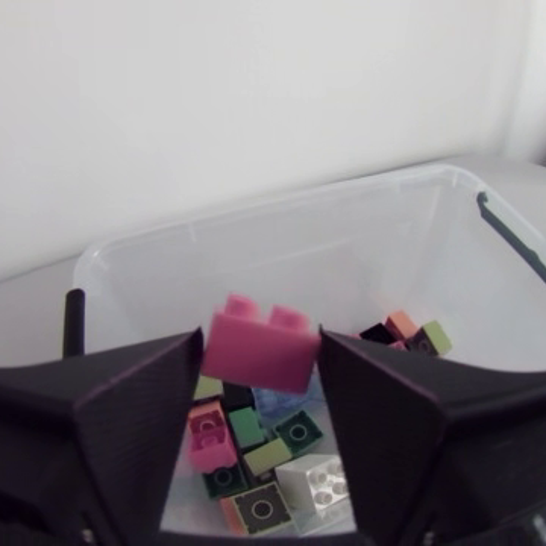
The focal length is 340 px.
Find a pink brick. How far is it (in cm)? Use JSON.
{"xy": [261, 337], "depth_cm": 10.4}
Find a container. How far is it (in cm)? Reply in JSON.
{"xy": [516, 249], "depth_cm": 19.4}
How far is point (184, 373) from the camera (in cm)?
8.8
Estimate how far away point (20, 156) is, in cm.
33.5
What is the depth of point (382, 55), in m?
0.43
